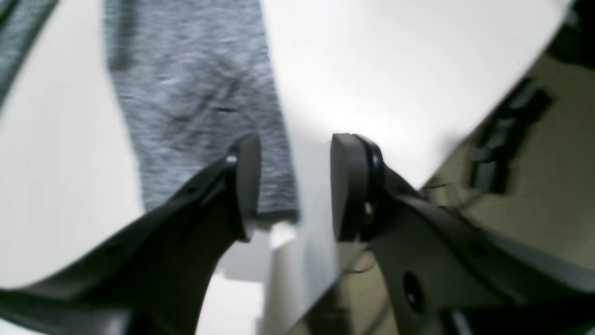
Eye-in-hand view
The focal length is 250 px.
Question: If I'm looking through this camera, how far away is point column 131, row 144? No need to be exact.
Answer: Maybe 17 centimetres.

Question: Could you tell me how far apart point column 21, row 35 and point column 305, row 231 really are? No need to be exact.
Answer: Approximately 26 centimetres.

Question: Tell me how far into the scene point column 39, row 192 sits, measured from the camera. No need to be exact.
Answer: Somewhere near 18 centimetres.

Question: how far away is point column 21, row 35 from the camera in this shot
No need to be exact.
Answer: About 19 centimetres.

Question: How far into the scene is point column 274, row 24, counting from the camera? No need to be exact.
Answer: Estimated at 17 centimetres.

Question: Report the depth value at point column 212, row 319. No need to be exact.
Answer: Its depth is about 16 centimetres.

